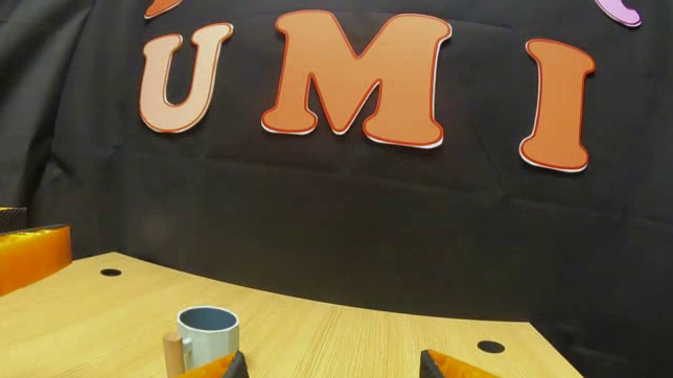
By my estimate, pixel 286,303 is 0.642 m from the camera.
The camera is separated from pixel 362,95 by 0.630 m.
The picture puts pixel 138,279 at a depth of 0.639 m.
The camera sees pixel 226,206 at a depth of 0.721 m.
